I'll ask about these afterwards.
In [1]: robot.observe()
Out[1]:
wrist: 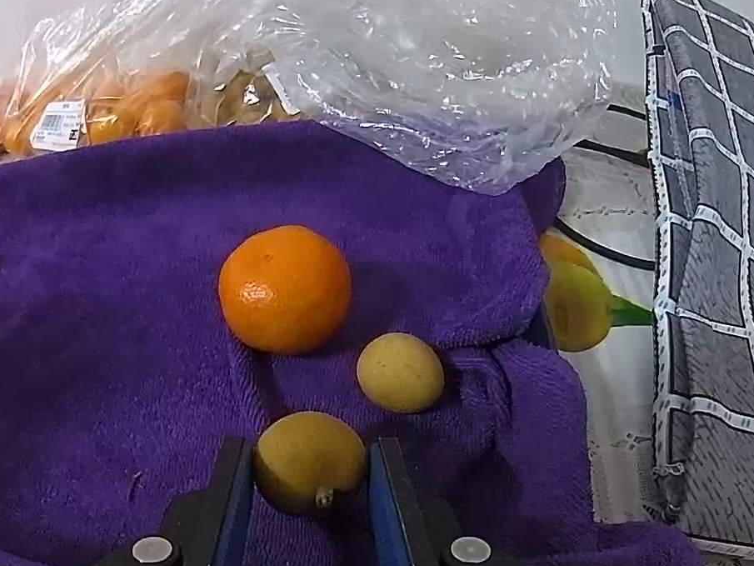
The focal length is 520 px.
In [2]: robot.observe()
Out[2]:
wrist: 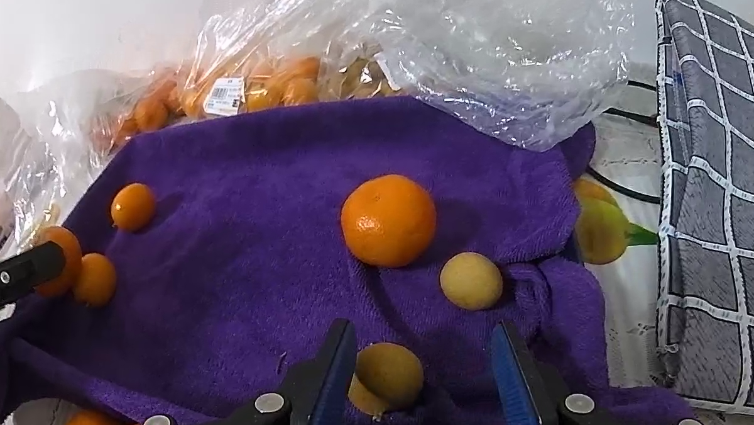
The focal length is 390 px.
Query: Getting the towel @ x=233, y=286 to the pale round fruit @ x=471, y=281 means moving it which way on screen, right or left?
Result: Right
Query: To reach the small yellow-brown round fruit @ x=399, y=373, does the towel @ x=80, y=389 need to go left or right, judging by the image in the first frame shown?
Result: Right
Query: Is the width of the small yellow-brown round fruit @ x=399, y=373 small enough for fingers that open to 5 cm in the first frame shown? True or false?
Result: True
